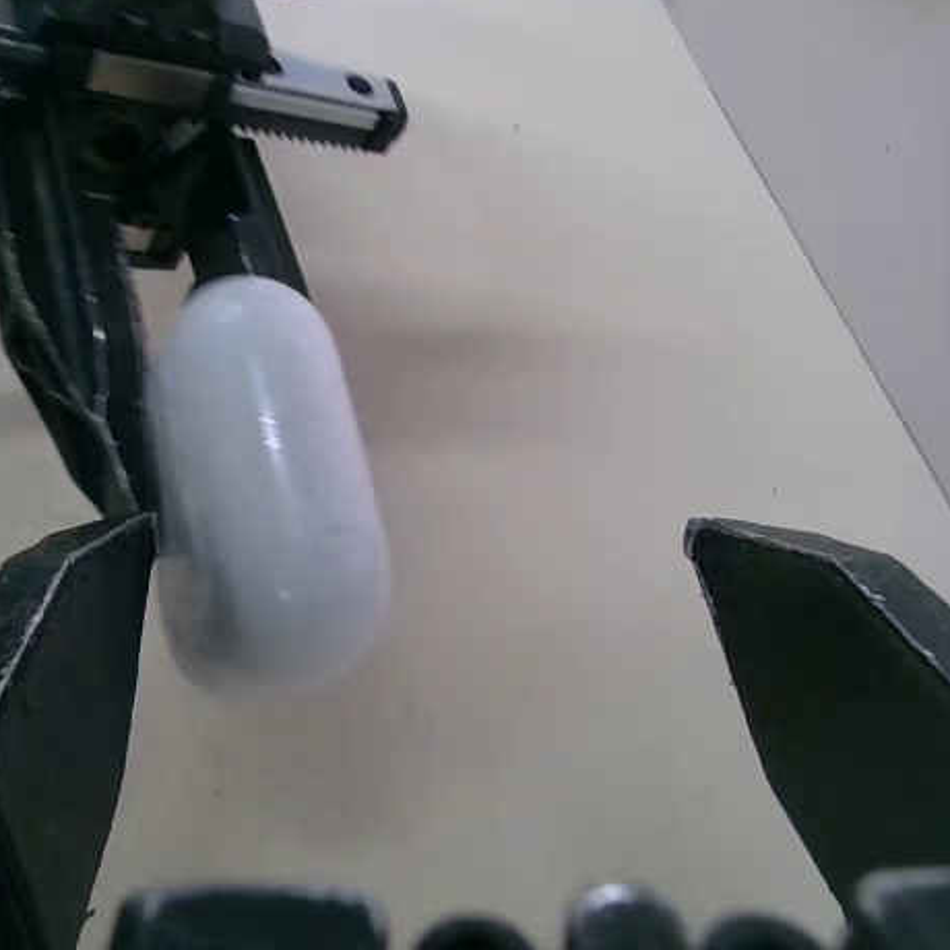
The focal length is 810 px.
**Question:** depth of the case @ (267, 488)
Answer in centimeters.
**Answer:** 9.1 cm.

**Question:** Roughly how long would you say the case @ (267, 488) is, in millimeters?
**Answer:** 48 mm, roughly.

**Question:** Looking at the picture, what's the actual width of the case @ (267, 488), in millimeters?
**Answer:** Something like 25 mm.

